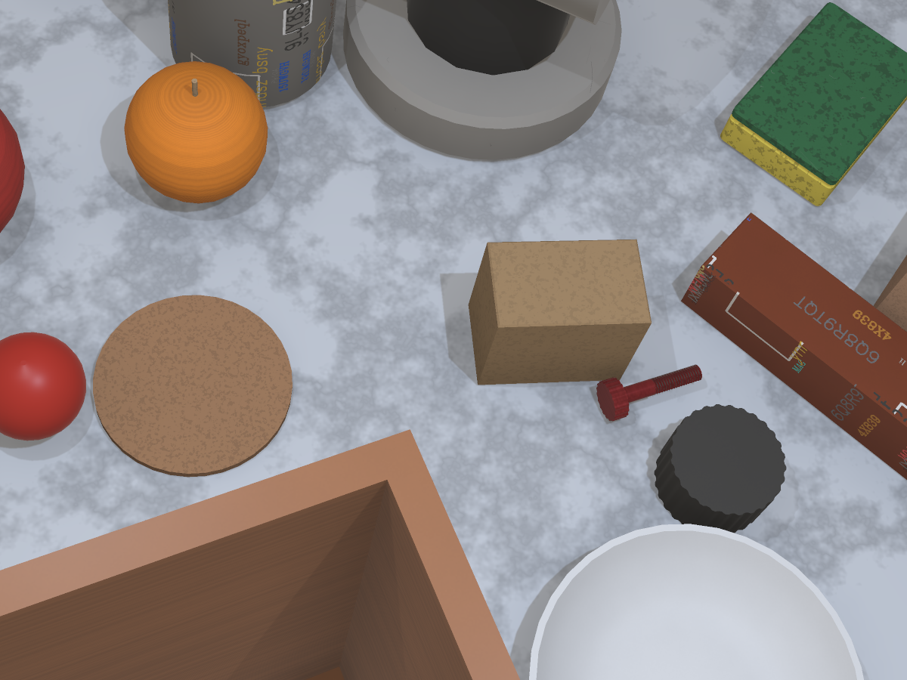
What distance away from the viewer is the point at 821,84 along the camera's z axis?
0.750 metres

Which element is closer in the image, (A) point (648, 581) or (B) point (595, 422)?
(A) point (648, 581)

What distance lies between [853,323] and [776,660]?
0.526 feet

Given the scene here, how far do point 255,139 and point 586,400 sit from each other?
19.5cm

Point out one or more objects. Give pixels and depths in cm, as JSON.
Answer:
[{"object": "ball", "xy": [38, 386], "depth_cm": 60.2}, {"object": "sponge", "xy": [820, 103], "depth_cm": 74.4}]

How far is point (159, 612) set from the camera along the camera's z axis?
17.24 inches

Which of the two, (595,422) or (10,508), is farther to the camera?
(595,422)

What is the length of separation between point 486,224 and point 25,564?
370 mm

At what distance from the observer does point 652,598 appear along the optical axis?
0.636 metres

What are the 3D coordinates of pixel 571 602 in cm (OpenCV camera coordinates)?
(5.0, 11.1, 61.7)

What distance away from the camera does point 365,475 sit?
0.415 m

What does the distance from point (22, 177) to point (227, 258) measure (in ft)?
0.327

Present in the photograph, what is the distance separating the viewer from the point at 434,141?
72.2 centimetres

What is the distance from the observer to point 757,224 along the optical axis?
27.31 inches

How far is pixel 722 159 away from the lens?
75.4 cm

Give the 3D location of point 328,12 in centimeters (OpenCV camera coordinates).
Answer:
(-5.9, -15.6, 69.3)

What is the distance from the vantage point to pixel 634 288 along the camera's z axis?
641mm
